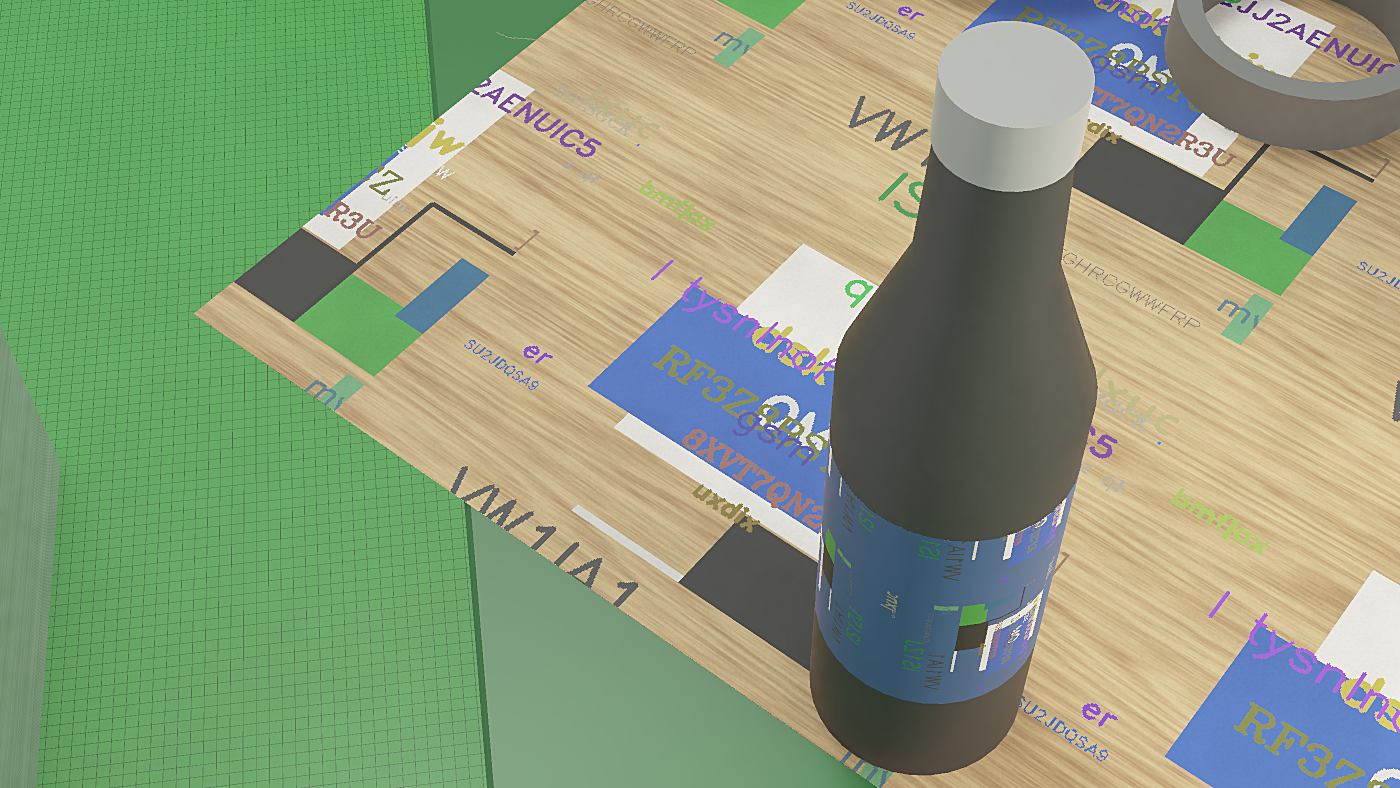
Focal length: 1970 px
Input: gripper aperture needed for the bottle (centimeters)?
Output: roughly 5.8 cm
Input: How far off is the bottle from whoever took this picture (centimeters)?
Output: roughly 42.5 cm
